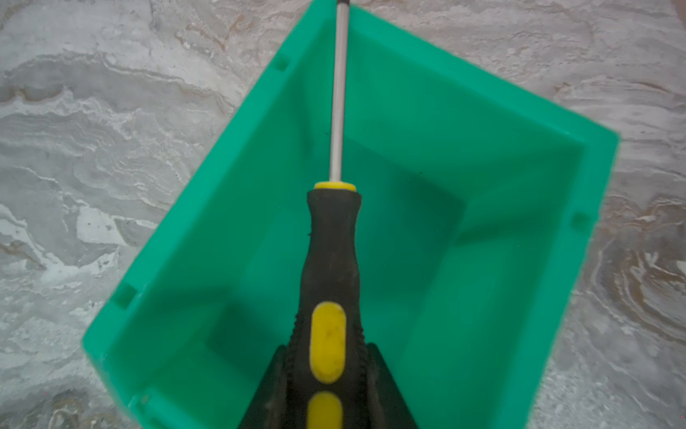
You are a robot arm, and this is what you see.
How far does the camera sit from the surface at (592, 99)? roughly 0.191 meters
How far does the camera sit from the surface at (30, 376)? roughly 0.143 meters
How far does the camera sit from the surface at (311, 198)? roughly 0.092 meters
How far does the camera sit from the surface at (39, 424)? roughly 0.139 meters
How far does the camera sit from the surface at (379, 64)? roughly 0.108 meters
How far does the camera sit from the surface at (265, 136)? roughly 0.101 meters
